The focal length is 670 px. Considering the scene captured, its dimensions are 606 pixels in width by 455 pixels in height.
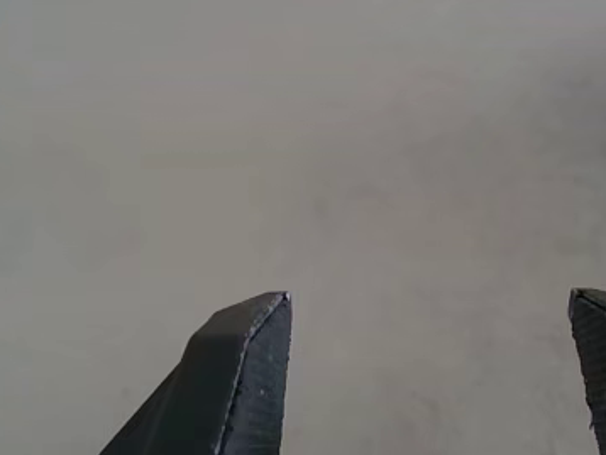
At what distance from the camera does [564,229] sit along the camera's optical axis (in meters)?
0.19

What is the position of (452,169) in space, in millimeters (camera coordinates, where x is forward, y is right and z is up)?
(206, 47, 18)

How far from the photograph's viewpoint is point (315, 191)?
0.20 metres

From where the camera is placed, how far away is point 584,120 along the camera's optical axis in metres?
0.22

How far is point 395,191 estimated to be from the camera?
20.1cm

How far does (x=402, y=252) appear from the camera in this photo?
18.4cm

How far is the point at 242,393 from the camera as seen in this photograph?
0.07 meters

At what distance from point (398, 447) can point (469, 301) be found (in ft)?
0.15

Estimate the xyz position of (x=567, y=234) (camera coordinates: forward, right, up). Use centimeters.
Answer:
(18.7, 7.6, -0.2)

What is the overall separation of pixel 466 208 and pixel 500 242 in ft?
0.05

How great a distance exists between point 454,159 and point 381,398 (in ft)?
0.30

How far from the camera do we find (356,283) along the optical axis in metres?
0.18

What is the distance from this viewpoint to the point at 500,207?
19.5 cm

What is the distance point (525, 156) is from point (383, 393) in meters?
0.10

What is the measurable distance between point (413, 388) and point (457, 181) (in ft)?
0.25

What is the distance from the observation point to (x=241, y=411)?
7.1cm

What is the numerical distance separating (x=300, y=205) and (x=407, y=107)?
0.193ft

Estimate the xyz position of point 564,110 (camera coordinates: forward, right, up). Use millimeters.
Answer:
(225, 90, 40)
